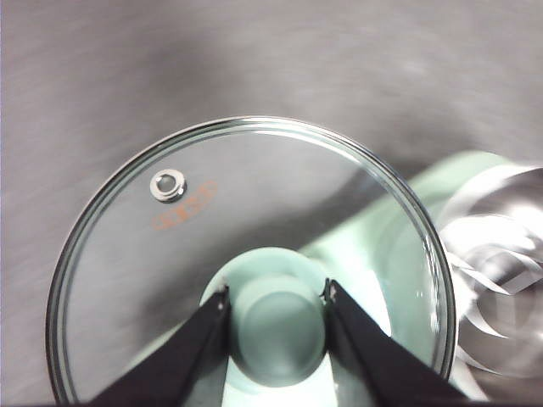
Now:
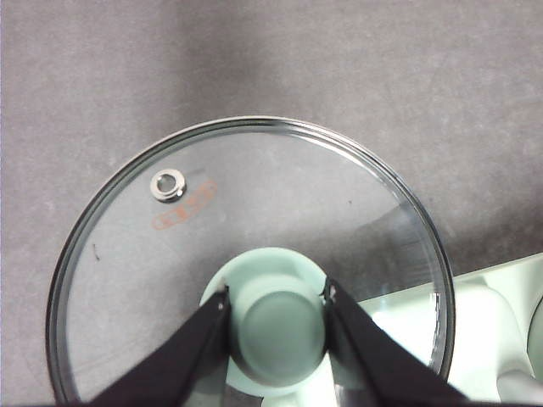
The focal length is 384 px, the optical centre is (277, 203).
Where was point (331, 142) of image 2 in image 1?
moved
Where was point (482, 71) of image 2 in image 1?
[293, 36]
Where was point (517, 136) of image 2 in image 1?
[343, 91]
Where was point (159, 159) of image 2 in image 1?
moved
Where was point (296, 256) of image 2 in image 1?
moved
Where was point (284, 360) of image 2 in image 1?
moved
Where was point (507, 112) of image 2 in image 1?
[328, 69]
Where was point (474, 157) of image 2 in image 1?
hidden
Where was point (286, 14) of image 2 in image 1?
[75, 37]
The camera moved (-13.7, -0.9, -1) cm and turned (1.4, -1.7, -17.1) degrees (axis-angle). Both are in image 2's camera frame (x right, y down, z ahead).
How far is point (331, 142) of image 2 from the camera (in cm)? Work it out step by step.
Same point in image 1: it moved, so can't triangulate
Depth ≈ 16.1 cm
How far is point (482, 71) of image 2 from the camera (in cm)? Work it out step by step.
Same point in image 1: (293, 36)
Lens distortion: small
Without the rotation = (293, 36) rotated by (-1.4, 1.7, 17.1) degrees = (351, 60)
Shift in x = 351 - 482 = -131 px
Pixels from centre = 351 - 277 = 74 px
Depth = (focal length * move right - pixels from centre * move ahead) / shift = (384 * (-13.7) - 74 * (-1)) / (-131) = (-5260.8 - (-74)) / (-131) = -5186.8 / (-131) = 39.6 cm
